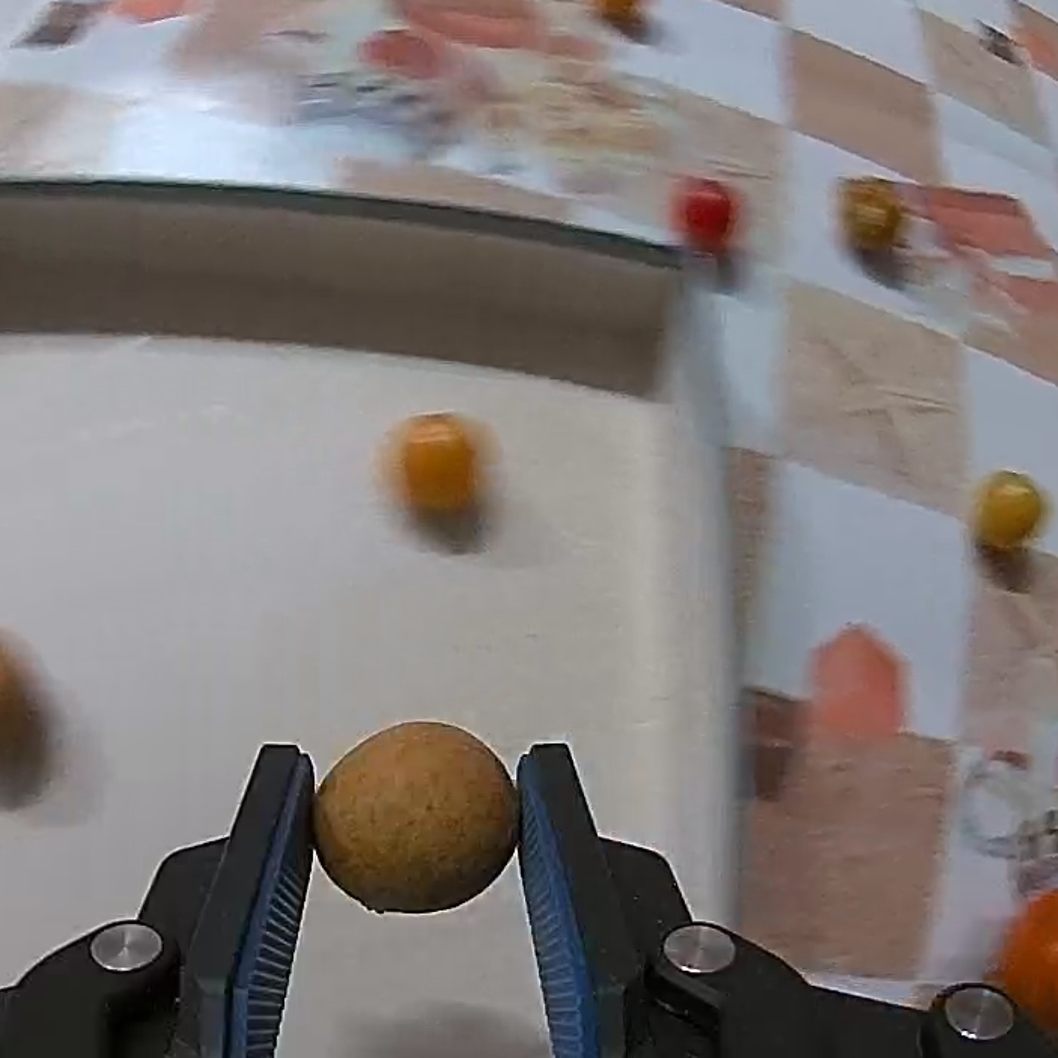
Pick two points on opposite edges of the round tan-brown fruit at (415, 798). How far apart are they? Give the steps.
Physical size ≈ 2.4 cm
Edge pixels: (415, 723), (415, 911)
Size in the image = 911 - 723 = 188 px
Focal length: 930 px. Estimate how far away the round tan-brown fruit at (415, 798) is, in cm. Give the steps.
Distance from the camera = focal length × physical size / size in the image = 930 × 2.4 / 188 = 11.9 cm
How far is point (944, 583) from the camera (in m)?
0.224
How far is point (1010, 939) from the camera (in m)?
0.181
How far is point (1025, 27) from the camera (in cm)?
32.7
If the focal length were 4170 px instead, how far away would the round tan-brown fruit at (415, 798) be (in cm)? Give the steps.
Distance from the camera = focal length × physical size / size in the image = 4170 × 2.4 / 188 = 53.2 cm
